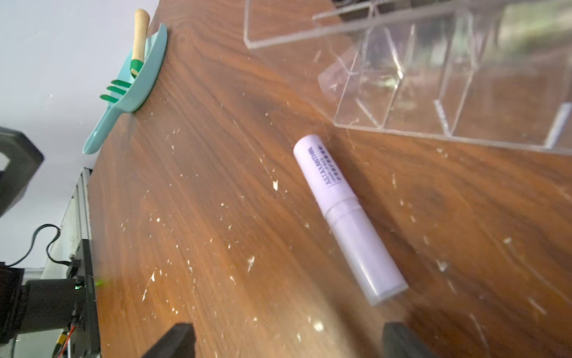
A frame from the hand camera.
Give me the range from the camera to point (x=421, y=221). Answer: 11.0cm
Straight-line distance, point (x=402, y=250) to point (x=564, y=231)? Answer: 5.0cm
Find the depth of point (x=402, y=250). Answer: 11.1cm
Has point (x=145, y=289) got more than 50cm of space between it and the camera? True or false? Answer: False
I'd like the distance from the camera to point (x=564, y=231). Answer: 8.4cm
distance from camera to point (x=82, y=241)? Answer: 39.4cm
